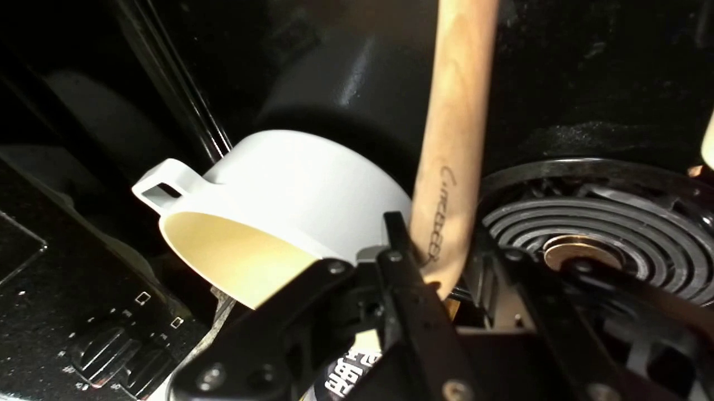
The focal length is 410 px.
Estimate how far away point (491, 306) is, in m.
0.136
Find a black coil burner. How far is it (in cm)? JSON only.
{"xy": [591, 212], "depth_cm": 30.4}
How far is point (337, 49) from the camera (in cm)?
29.0
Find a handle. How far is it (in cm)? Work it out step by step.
Pixel: (452, 148)
Endpoints: (422, 143), (482, 151)
Size in the image = √((482 − 422)² + (151 − 143)²) = 61 px
Physical size ≈ 2.1 cm
Distance = focal length × physical size / size in the image = 410 × 2.1 / 61 = 14.1 cm
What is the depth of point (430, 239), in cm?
14.8
